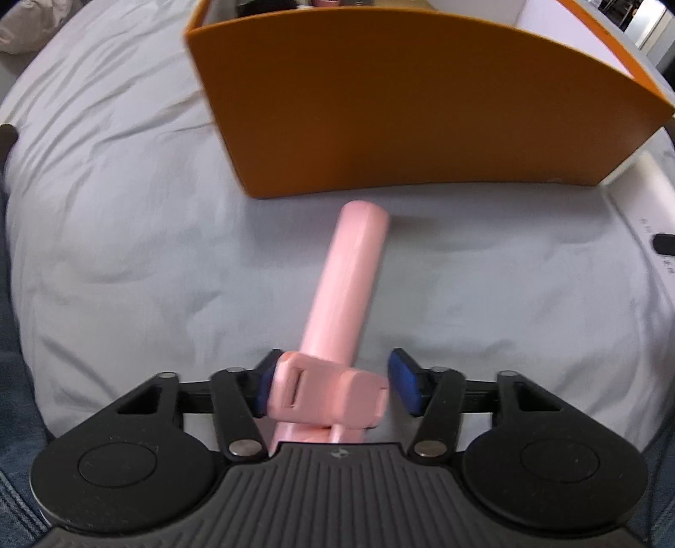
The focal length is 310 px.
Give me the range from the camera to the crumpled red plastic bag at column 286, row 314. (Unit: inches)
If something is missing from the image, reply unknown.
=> unknown
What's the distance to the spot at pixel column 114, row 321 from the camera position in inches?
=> Around 6.1 inches.
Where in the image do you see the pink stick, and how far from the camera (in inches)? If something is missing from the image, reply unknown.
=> column 346, row 291, 5.6 inches
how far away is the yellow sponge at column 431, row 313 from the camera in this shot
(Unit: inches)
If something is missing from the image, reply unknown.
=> unknown
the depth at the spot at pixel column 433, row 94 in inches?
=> Around 4.2 inches.
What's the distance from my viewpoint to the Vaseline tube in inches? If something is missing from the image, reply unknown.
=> unknown
